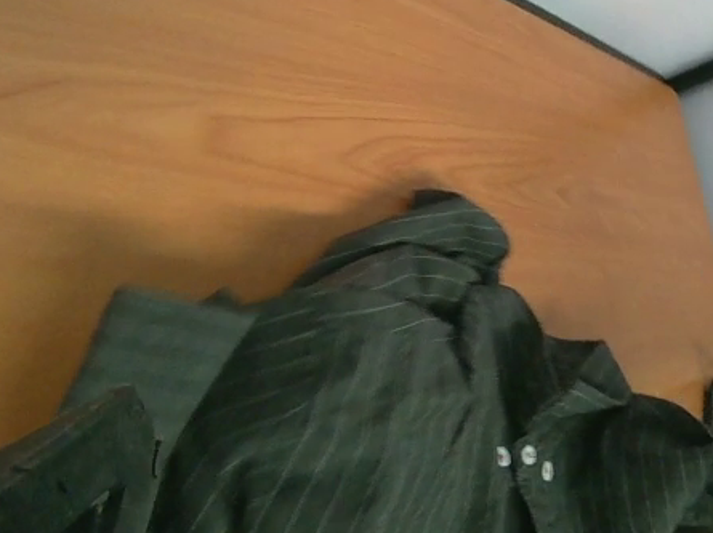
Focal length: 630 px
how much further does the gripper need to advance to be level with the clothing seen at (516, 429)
20.2 cm forward.

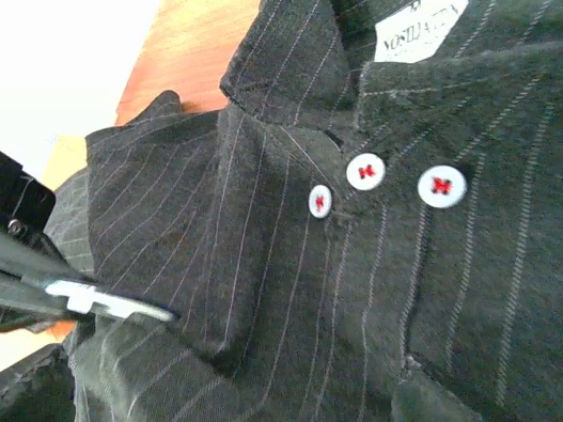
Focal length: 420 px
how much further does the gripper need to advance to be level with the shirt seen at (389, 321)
1.8 cm forward.

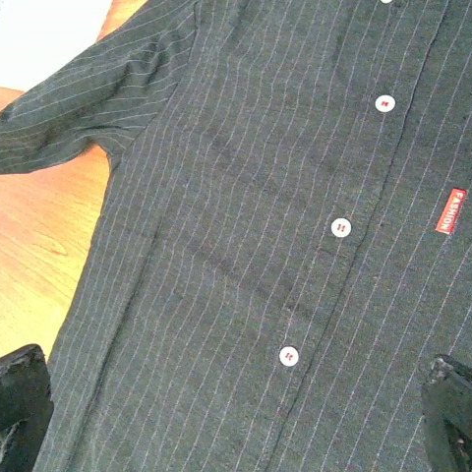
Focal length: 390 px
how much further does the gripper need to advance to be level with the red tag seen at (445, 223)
11.6 cm forward.

